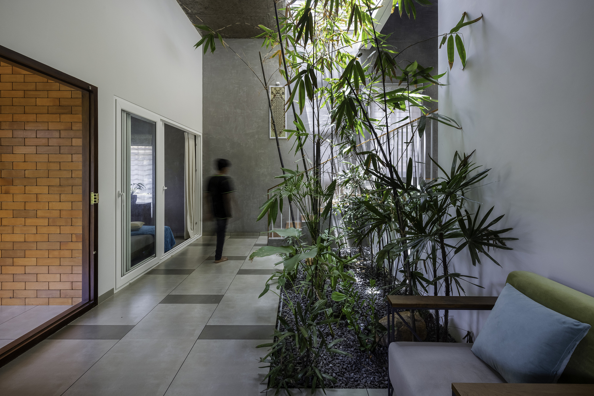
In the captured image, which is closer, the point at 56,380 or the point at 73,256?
the point at 56,380

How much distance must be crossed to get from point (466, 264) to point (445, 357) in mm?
995

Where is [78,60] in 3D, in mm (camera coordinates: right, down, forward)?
(-1987, -1247, 2693)

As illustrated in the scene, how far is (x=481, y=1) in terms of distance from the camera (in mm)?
1941

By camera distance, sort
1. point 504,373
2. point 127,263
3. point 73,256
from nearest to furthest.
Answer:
point 504,373
point 73,256
point 127,263

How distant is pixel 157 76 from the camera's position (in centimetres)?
436

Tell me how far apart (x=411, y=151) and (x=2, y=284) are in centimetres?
446

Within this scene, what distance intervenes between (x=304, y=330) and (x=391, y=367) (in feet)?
1.73

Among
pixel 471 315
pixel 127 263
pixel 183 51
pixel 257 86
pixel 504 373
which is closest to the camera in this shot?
pixel 504 373

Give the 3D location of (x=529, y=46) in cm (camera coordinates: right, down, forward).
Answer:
(122, -80, 156)

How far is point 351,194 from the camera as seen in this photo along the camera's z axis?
3869mm

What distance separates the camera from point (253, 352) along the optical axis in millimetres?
2189

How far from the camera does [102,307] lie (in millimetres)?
2924

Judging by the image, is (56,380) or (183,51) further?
(183,51)

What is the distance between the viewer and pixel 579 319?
107 centimetres

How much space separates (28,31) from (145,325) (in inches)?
96.7

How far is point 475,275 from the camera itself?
206cm

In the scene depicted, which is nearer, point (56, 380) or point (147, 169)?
point (56, 380)

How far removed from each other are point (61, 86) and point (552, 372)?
13.3ft

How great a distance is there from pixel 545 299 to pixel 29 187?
4038 mm

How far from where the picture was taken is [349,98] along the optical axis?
201 cm

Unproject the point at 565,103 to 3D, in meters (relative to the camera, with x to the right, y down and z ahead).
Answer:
(1.22, -0.43, 1.35)

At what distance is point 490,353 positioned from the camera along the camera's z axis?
4.16 feet
